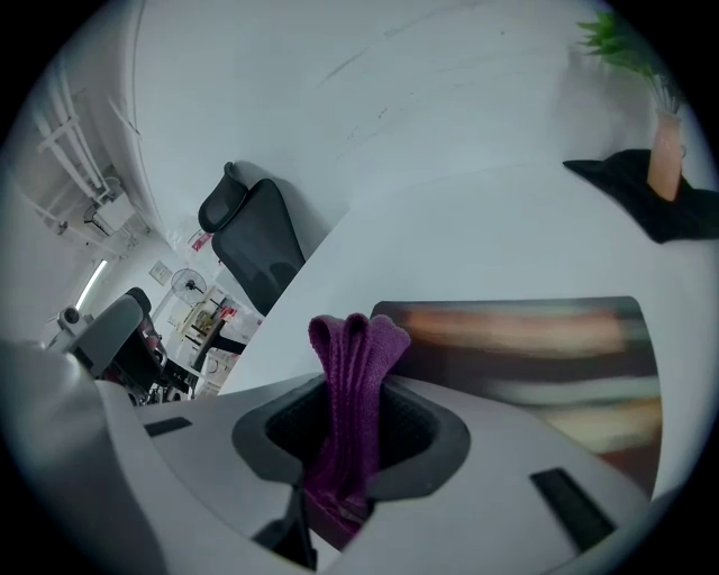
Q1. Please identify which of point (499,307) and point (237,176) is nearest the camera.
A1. point (499,307)

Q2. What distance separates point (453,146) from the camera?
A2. about 25.0 cm

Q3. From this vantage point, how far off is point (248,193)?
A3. about 50.5 cm

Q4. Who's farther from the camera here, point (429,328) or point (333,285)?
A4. point (333,285)

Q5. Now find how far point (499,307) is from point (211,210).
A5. about 95.1 cm

